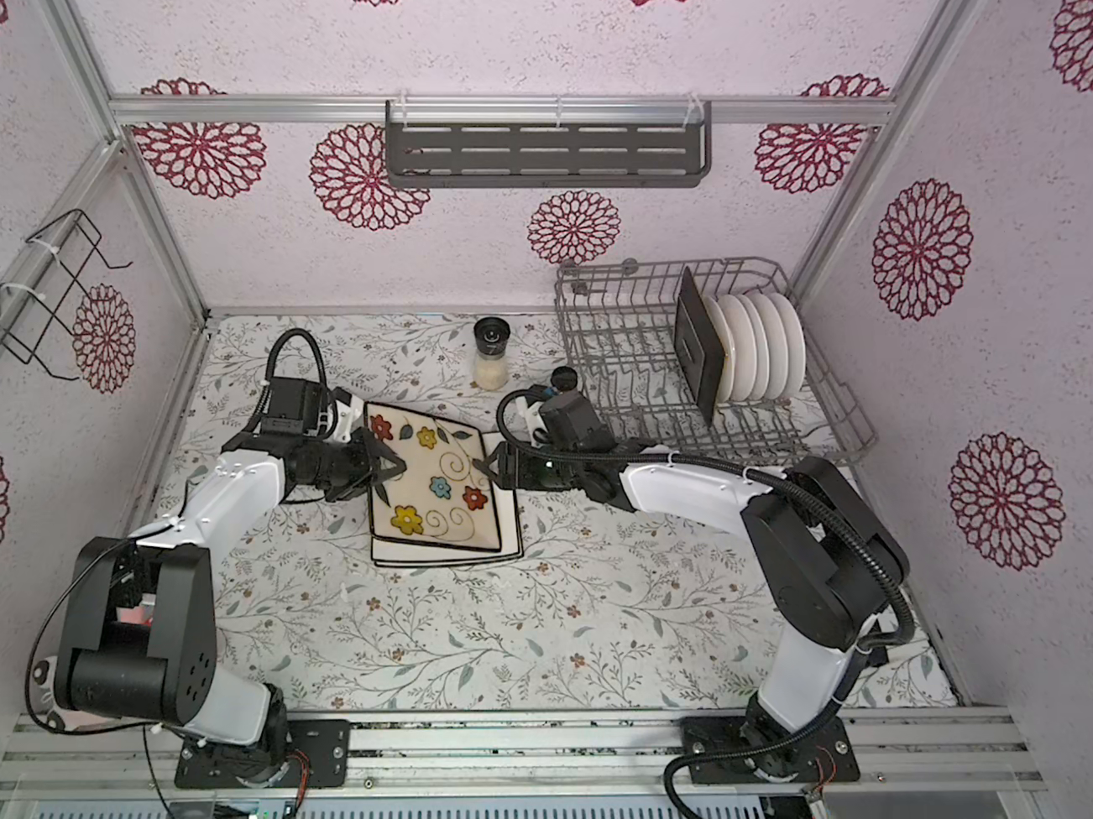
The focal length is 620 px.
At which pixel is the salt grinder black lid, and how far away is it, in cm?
(493, 334), 104.2 cm
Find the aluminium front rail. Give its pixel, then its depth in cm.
(985, 749), 76.6 cm
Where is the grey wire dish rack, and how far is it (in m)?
(617, 315), 1.234 m
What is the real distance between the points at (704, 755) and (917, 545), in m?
0.48
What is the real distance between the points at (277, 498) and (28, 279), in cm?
43.1
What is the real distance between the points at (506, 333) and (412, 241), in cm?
27.2
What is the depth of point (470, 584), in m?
0.89
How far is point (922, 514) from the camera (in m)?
0.93
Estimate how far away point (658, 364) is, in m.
1.15
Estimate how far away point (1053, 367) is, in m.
0.73
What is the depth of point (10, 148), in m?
0.77
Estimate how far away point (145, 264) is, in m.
1.11
